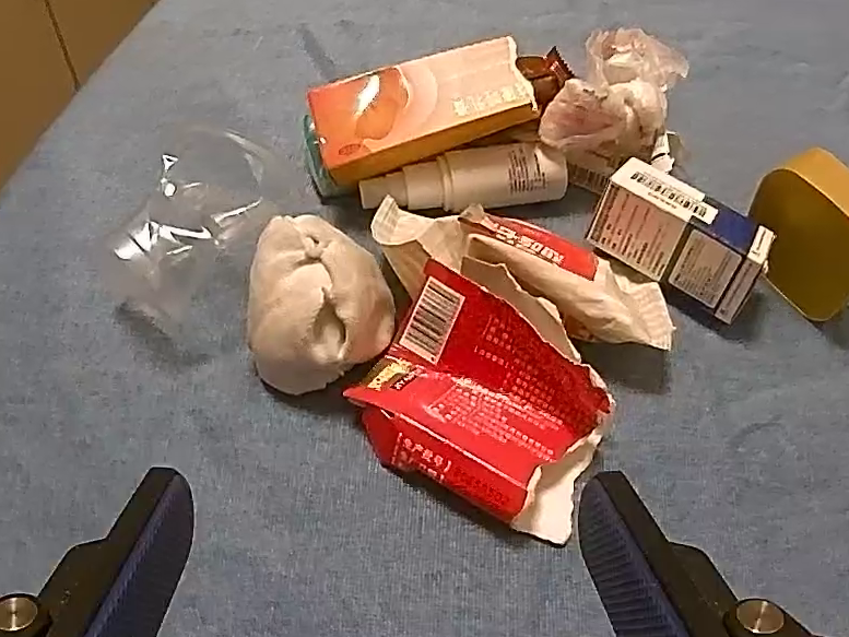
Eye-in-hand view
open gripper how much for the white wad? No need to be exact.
6 centimetres

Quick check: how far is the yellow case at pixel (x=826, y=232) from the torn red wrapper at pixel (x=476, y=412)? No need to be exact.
17 centimetres

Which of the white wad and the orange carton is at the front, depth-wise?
the white wad

